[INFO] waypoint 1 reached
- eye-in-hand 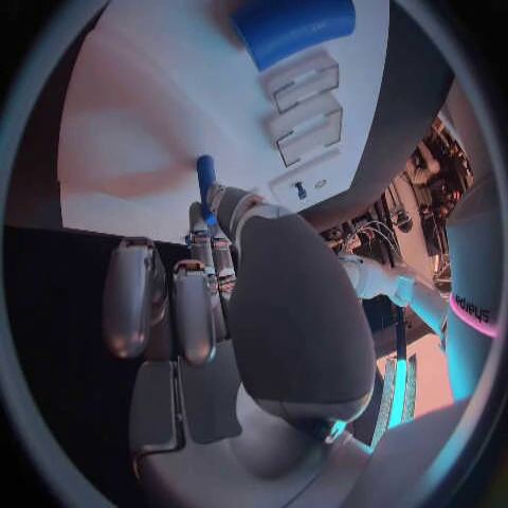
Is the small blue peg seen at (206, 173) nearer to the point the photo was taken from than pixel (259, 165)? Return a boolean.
true
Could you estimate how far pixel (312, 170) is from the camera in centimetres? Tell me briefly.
The estimated depth of pixel (312, 170) from the camera is 18.2 cm.
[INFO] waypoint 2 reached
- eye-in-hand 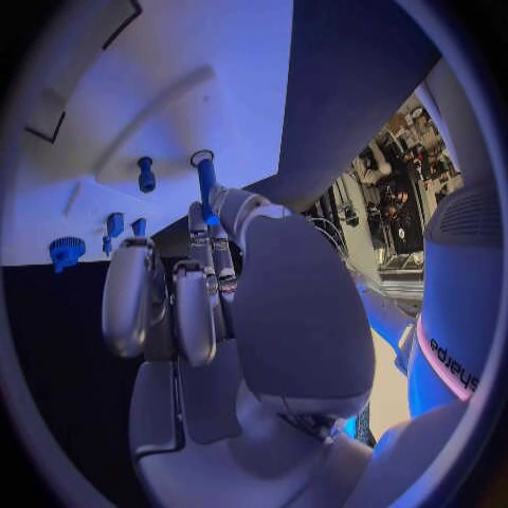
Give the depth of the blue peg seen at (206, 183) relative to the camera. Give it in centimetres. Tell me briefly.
From the lens, the blue peg seen at (206, 183) is about 12.2 cm away.
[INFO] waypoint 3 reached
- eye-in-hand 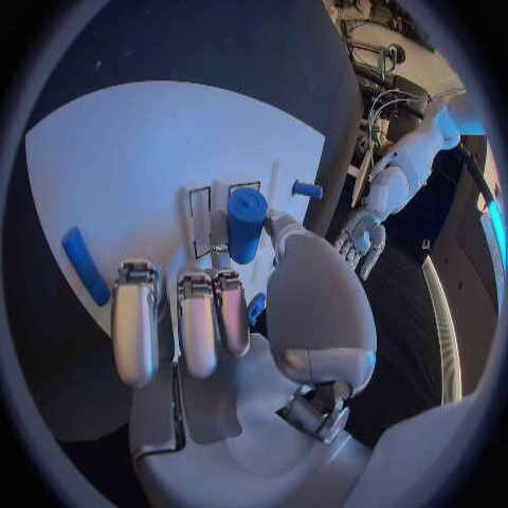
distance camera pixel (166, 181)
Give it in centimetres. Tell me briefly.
Pixel (166, 181) sits 8.7 cm from the camera.
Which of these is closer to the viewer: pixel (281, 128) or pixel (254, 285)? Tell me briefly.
Measured from the camera, the closer of pixel (281, 128) and pixel (254, 285) is pixel (281, 128).
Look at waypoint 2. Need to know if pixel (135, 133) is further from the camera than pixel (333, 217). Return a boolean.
false
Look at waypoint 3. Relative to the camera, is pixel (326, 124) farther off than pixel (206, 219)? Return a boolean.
true
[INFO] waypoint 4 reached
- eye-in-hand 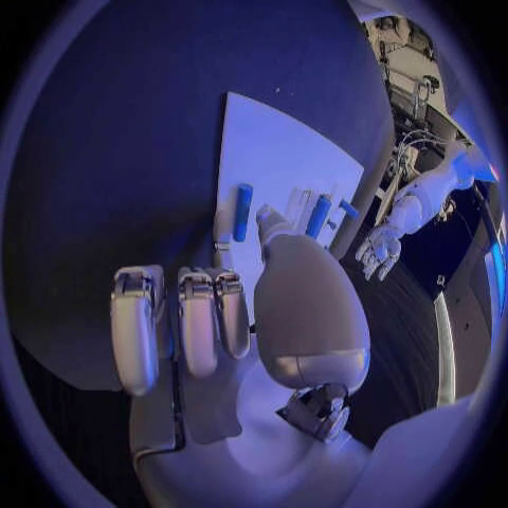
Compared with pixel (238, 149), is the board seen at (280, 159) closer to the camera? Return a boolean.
false
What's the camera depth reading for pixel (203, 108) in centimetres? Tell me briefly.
Measured from the camera, pixel (203, 108) is 8.1 cm away.
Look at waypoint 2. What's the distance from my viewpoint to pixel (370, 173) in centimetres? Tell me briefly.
The z-distance from the camera to pixel (370, 173) is 162.1 cm.
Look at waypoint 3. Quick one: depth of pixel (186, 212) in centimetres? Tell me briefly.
The distance between the lens and pixel (186, 212) is 11.1 cm.
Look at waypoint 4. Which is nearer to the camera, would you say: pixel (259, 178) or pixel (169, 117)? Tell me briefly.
Looking at pixel (259, 178) and pixel (169, 117), what sits nearer the lens is pixel (169, 117).
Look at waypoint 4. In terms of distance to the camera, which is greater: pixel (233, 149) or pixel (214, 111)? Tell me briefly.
Of pixel (233, 149) and pixel (214, 111), the one farther from the camera is pixel (233, 149).
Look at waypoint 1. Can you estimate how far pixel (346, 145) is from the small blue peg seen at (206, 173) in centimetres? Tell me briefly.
As the crow flies, the small blue peg seen at (206, 173) to pixel (346, 145) is 17.5 cm.
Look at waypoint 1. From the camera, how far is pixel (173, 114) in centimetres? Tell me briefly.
Relative to the camera, pixel (173, 114) sits at a depth of 7.3 cm.
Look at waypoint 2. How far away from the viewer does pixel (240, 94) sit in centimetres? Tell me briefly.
From the lens, pixel (240, 94) is about 7.4 cm away.
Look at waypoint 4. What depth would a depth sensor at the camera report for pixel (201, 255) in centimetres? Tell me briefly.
Pixel (201, 255) sits 15.4 cm from the camera.
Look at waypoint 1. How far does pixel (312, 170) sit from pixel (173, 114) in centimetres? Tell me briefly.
distance from pixel (173, 114) to pixel (312, 170) is roughly 18.0 cm
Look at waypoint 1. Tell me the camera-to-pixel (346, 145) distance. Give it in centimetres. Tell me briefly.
Relative to the camera, pixel (346, 145) sits at a depth of 14.2 cm.
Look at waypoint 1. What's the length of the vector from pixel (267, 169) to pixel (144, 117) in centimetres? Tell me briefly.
Pixel (267, 169) and pixel (144, 117) are 13.9 cm apart.
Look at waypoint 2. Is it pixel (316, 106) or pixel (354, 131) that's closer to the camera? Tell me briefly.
Measured from the camera, the closer of pixel (316, 106) and pixel (354, 131) is pixel (316, 106).
